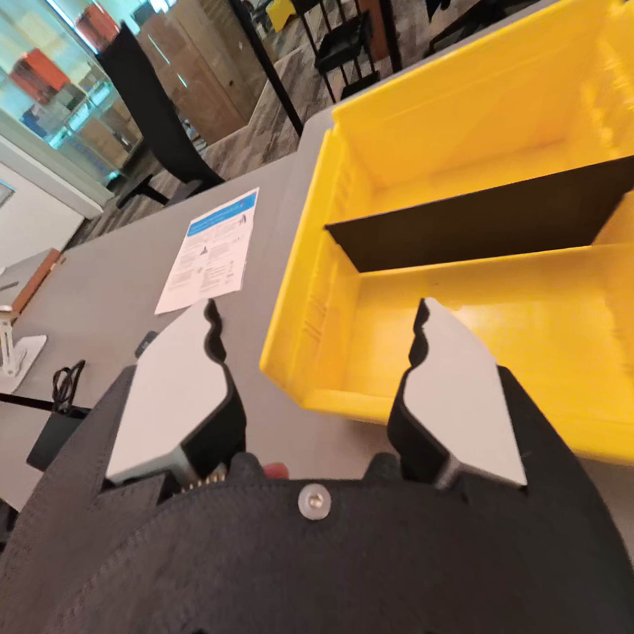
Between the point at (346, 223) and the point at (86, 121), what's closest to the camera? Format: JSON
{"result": "point at (346, 223)"}

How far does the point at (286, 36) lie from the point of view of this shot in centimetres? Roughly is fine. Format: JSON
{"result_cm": 365}

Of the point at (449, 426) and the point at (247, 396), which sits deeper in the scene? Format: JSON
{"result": "point at (247, 396)"}

